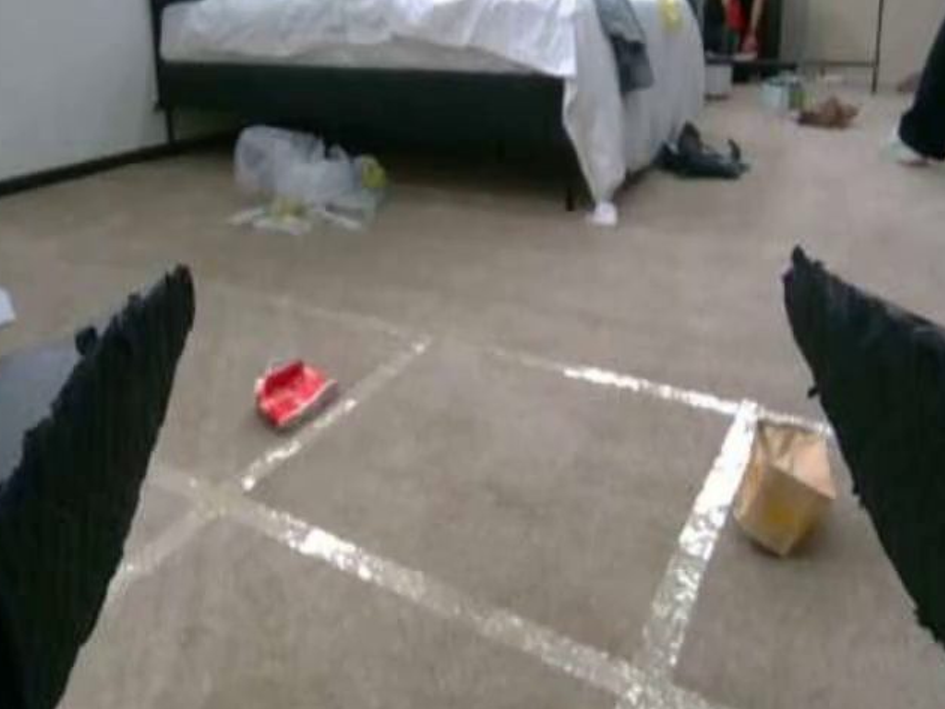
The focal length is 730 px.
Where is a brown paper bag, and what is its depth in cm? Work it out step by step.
Position in the image: (786, 495)
Edges: (770, 551), (805, 428)
Apparent size = sqrt((805 - 770)^2 + (551 - 428)^2) = 128 px
Actual size ≈ 16.2 cm
Depth = focal length * actual size / apparent size = 730 * 16.2 / 128 = 92.4 cm
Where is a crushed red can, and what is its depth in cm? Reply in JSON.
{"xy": [296, 390], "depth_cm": 124.8}
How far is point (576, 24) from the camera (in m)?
2.254
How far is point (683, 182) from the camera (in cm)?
269.4
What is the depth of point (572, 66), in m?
2.241
